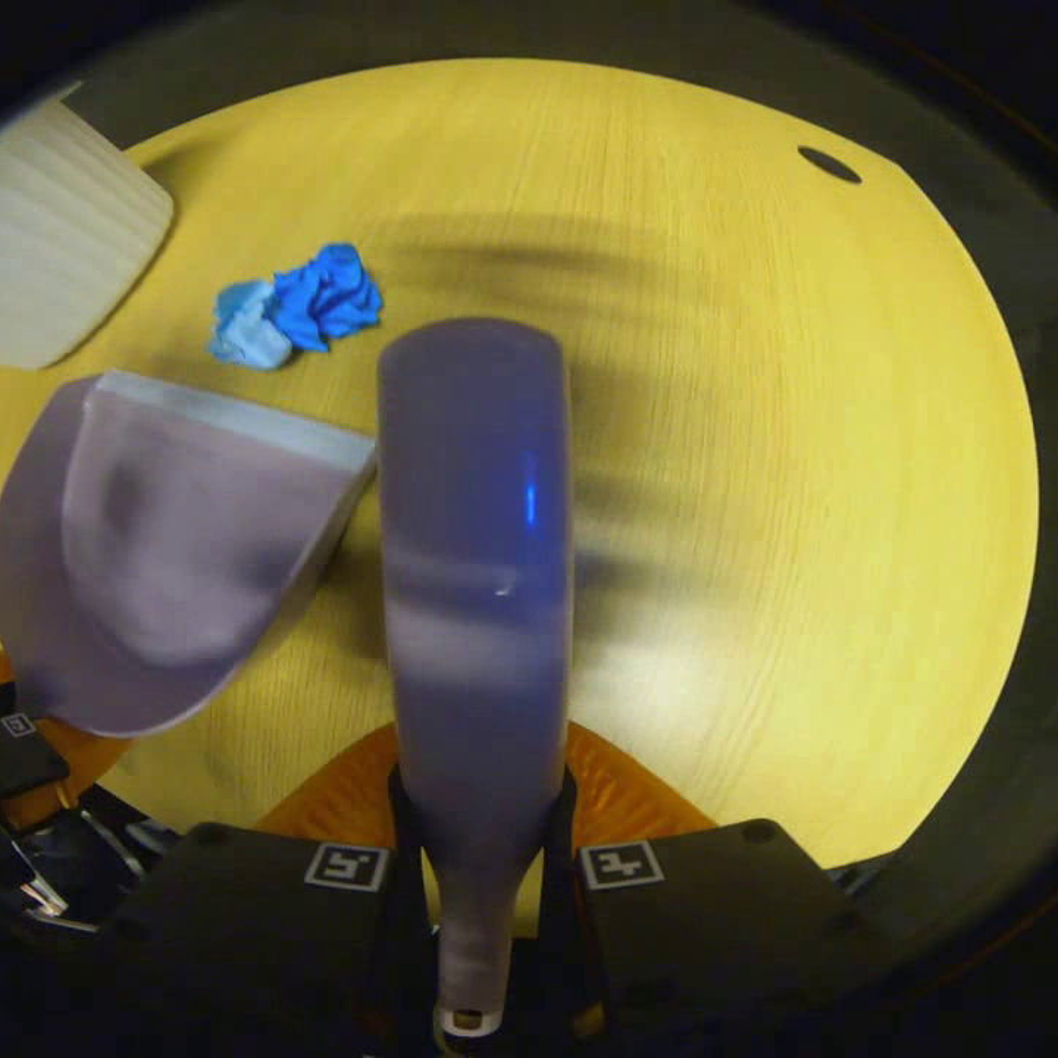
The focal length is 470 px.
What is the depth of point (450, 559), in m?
0.078
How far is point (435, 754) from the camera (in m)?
0.084
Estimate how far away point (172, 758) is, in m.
0.210
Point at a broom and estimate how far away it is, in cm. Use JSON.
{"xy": [472, 559], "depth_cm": 7.8}
